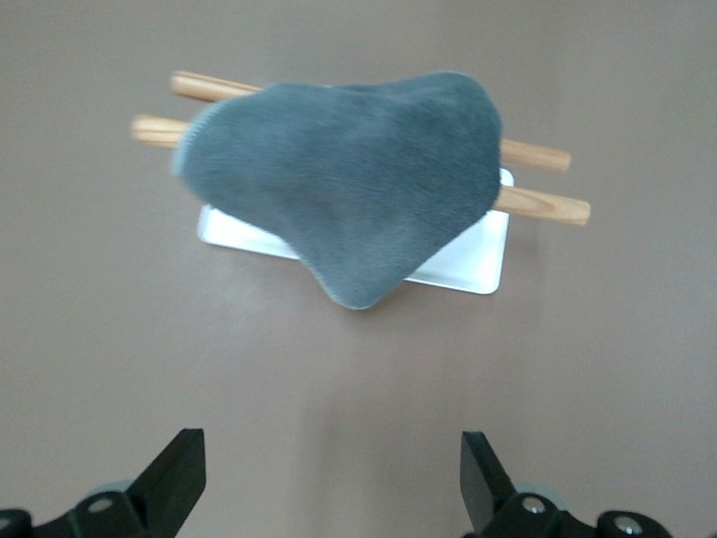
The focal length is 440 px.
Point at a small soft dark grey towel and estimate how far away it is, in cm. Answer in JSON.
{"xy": [366, 176], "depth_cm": 18.1}
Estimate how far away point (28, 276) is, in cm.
32.5
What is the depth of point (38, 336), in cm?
32.1
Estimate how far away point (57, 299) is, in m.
0.324
